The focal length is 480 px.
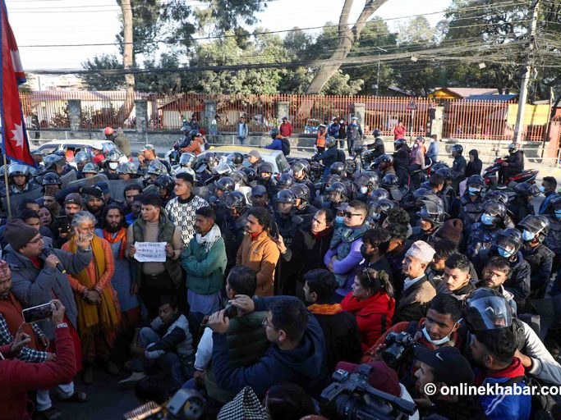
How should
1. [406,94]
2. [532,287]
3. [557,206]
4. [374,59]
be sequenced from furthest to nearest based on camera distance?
[406,94]
[374,59]
[557,206]
[532,287]

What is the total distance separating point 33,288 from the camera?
394 centimetres

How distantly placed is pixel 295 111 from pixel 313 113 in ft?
3.31

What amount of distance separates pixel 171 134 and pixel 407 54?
13.3 meters

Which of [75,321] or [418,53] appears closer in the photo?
[75,321]

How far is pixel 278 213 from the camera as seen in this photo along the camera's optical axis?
20.0 feet

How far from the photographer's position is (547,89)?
141ft

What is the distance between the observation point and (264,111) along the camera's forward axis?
2575 cm

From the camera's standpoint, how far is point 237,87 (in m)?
30.3

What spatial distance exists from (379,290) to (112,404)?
112 inches

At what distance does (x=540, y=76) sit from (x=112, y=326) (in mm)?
38459

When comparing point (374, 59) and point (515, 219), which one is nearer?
point (515, 219)

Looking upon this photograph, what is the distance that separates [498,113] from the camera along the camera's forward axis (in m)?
23.0

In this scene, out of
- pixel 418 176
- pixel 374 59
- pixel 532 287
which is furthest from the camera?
pixel 374 59

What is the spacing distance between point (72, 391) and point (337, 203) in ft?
13.1

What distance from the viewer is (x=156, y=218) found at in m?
5.21

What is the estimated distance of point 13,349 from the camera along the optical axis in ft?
9.95

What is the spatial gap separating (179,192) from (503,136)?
2140 centimetres

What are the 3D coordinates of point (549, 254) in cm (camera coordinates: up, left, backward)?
(-50, -299, -528)

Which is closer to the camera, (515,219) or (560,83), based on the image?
(515,219)

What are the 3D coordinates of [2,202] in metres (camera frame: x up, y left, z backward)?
(0.12, 4.13, -7.09)

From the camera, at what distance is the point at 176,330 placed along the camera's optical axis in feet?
15.7

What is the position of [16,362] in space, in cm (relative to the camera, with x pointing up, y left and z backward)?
(-91, 157, -282)
